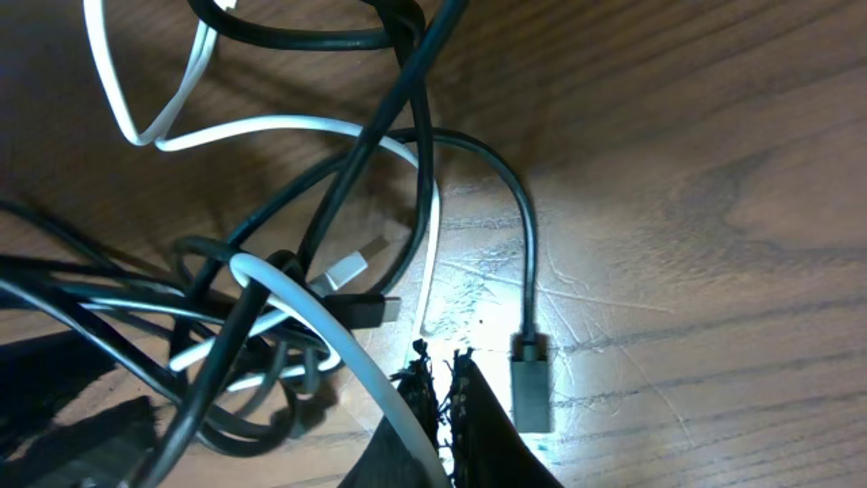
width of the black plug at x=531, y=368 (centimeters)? 1.4 cm.
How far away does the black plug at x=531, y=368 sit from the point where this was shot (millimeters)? 166 mm.
